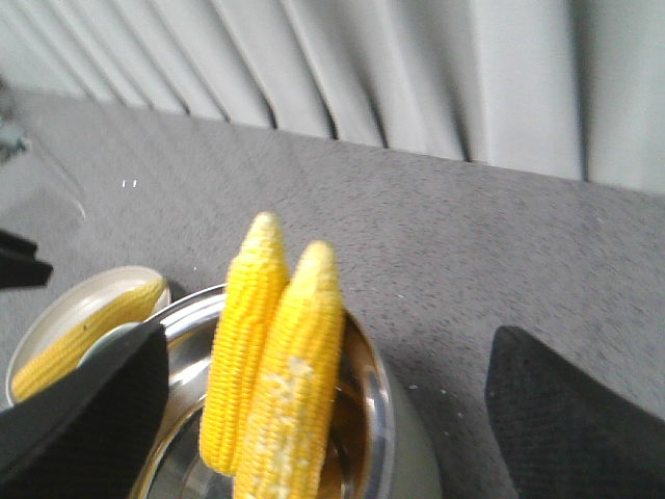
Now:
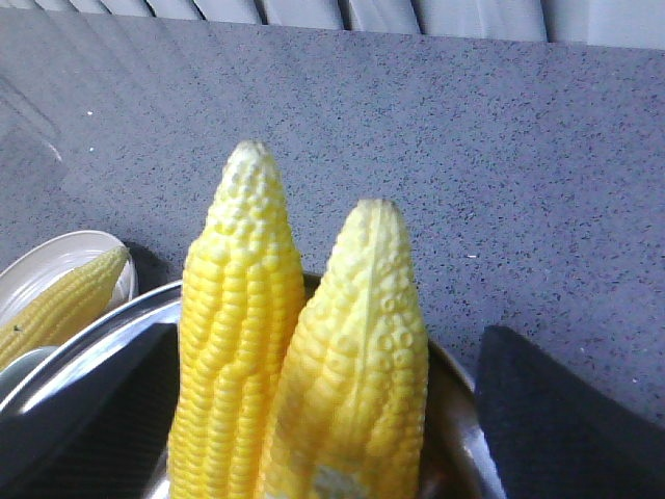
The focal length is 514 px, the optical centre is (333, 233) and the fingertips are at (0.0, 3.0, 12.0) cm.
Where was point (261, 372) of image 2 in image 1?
[264, 322]
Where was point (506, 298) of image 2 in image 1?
[417, 322]
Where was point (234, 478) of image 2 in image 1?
[246, 379]
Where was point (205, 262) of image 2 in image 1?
[241, 266]
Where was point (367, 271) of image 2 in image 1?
[316, 271]
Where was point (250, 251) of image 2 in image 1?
[264, 262]
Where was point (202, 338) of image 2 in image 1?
[237, 303]
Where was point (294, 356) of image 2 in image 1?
[281, 308]
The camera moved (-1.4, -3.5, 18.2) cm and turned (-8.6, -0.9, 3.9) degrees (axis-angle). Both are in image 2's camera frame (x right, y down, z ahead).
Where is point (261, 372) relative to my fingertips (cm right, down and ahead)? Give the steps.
Same point in image 1: (264, 322)
Lens distortion: small
With the camera's turn undone = (264, 322) rotated by (8.6, 0.9, -3.9) degrees = (277, 248)
Shift in y = 248 - 372 = -124 px
Pixels from centre = 248 - 233 = 15 px
Depth = (focal length * move down - pixels from centre * move ahead) / shift = (514 * (-3.5) - 15 * 18.2) / (-124) = (-1799 - 273) / (-124) = -2072 / (-124) = 16.7 cm
Right of the camera = (x - centre x) * depth / focal length = (261 - 333) * 16.7 / 514 = -2.3 cm
Down from the camera = (y - centre y) * depth / focal length = (372 - 233) * 16.7 / 514 = 4.5 cm
From the fingertips = (right, down, depth) - fingertips = (-2.3, 4.5, 16.7) - (0.0, 3.0, 12.0) = (-2.3, 1.5, 4.7) cm
Between the fingers? no
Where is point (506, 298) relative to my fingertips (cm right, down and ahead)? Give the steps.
Same point in image 1: (417, 322)
Lens distortion: small
With the camera's turn undone = (417, 322) rotated by (8.6, 0.9, -3.9) degrees = (427, 238)
Shift in x = 427 - 506 = -79 px
Pixels from centre = 427 - 333 = 94 px
Depth = (focal length * move right - pixels from centre * move ahead) / shift = (514 * (-1.4) - 94 * 18.2) / (-79) = (-719.6 - 1710.8) / (-79) = -2430.4 / (-79) = 30.8 cm
Right of the camera = (x - centre x) * depth / focal length = (506 - 333) * 30.8 / 514 = 10.4 cm
Down from the camera = (y - centre y) * depth / focal length = (298 - 233) * 30.8 / 514 = 3.9 cm
From the fingertips = (right, down, depth) - fingertips = (10.4, 3.9, 30.8) - (0.0, 3.0, 12.0) = (10.4, 0.9, 18.8) cm
Between the fingers? no
